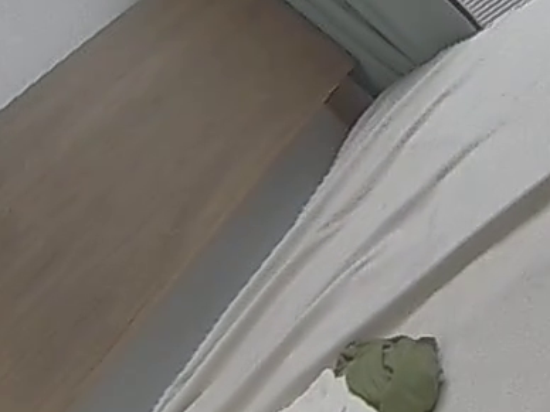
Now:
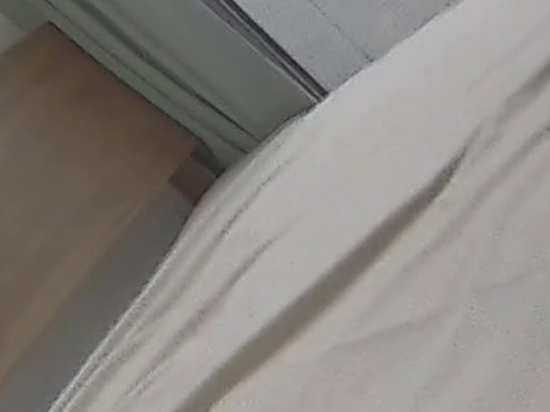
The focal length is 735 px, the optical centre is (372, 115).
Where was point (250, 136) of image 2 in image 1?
[408, 59]
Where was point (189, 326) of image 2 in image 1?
[396, 216]
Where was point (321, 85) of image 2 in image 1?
[472, 13]
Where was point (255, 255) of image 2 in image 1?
[461, 154]
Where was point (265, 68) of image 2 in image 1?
out of view
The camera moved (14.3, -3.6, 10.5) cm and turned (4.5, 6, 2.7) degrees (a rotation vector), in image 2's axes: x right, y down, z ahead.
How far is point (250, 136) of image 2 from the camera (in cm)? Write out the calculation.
Match in image 1: (408, 59)
Lens distortion: small
With the camera's turn undone = (408, 59) rotated by (-4.5, -6, -2.7) degrees = (330, 117)
Parallax in x = 330 - 250 = 80 px
Pixels from centre = 330 - 372 = -42 px
Depth = (focal length * move right - pixels from centre * move ahead) / parallax = (735 * 14.3 - (-42) * 10.5) / 80 = (10510.5 - (-441)) / 80 = 10951.5 / 80 = 136.9 cm
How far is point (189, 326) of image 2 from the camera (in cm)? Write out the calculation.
Match in image 1: (396, 216)
Lens distortion: too large to triangulate
Depth by eye: about 76.7 cm
